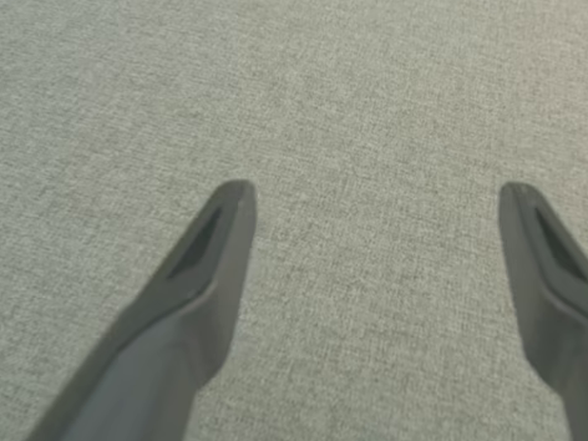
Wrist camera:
- Of the spot at (x=133, y=273) and the spot at (x=91, y=116), which lies nearer to the camera?
- The spot at (x=133, y=273).
- depth check: the spot at (x=358, y=317) beyond the spot at (x=412, y=125)? Write 1 for yes and 0 for no.
- 0
- Could you work out the distance between the spot at (x=412, y=125) and the spot at (x=320, y=358) (centimeters)?
- 10.0 centimeters.
